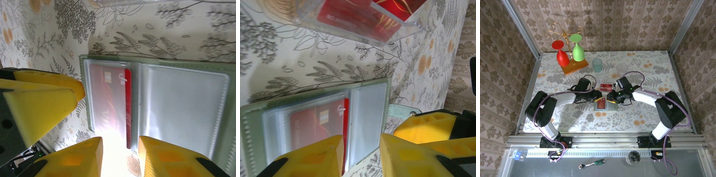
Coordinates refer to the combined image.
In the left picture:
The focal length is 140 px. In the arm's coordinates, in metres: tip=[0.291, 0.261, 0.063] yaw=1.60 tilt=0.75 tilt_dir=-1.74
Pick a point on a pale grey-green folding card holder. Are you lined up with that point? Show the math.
Pale grey-green folding card holder: pixel (180, 107)
Going straight down, the gripper lands at: (154, 117)
Offset right in the image ≈ 0.019 m
Offset up in the image ≈ 0.014 m
Image right, in the arm's axes = (cos(yaw), sin(yaw)) = (cos(1.60), sin(1.60)) = (-0.029, 1.000)
Image up, in the arm's axes = (-sin(yaw), cos(yaw)) = (-1.000, -0.029)
Move = offset right × image right + offset up × image up = 0.019 × (-0.029, 1.000) + 0.014 × (-1.000, -0.029) = (-0.015, 0.019) m
Target = tip + move = (0.291, 0.261) + (-0.015, 0.019) = (0.276, 0.280) m
Length of the move = √((-0.015)² + 0.019²) = 0.024 m
Lined up (within 0.02 m)? 0.024 ≥ 0.02, so no
